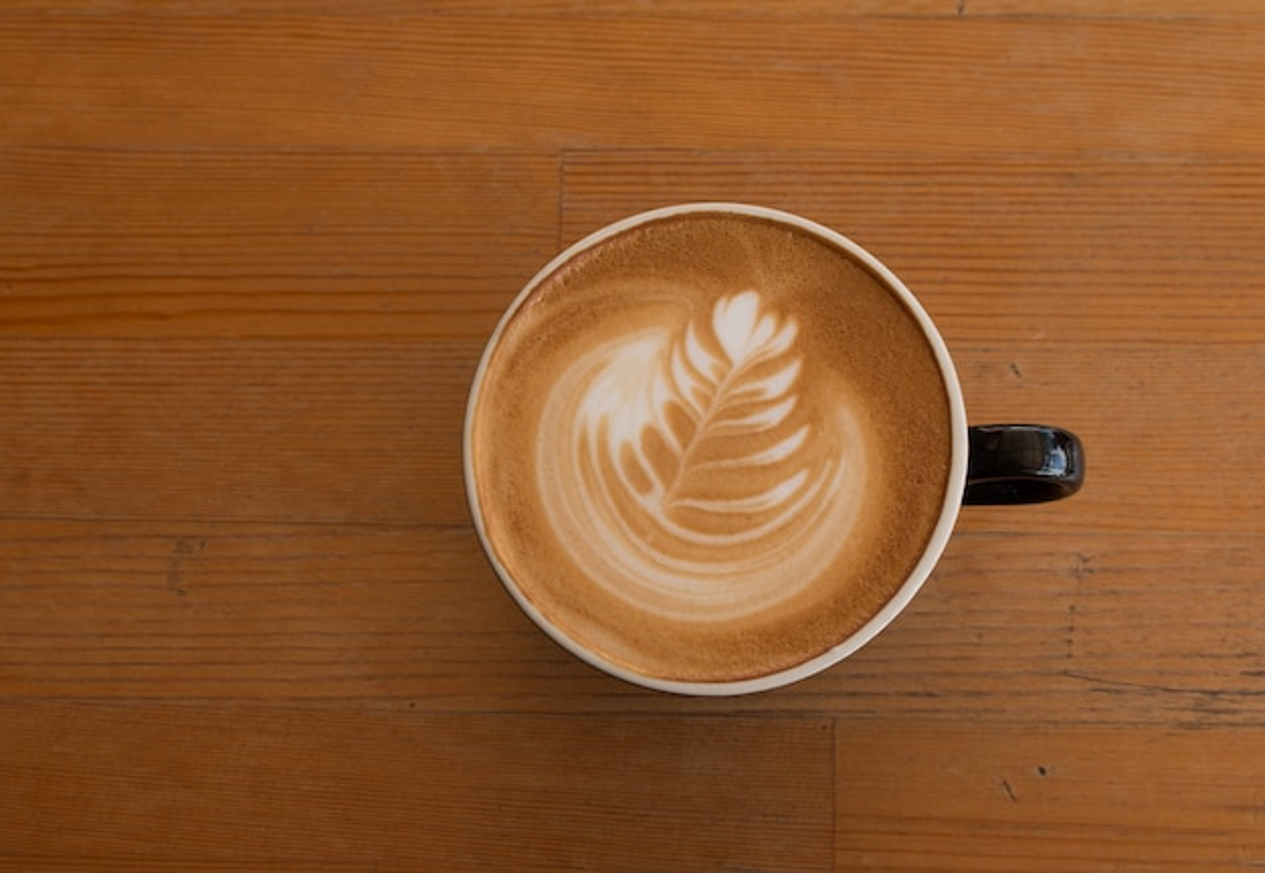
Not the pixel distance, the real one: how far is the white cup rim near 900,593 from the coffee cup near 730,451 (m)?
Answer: 0.043
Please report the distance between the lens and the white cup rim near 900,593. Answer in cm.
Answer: 34.8
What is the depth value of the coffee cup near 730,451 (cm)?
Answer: 35.8
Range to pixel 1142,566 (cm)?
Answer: 40.0
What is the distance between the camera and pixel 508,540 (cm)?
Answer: 35.5
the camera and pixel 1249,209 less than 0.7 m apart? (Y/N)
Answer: Y
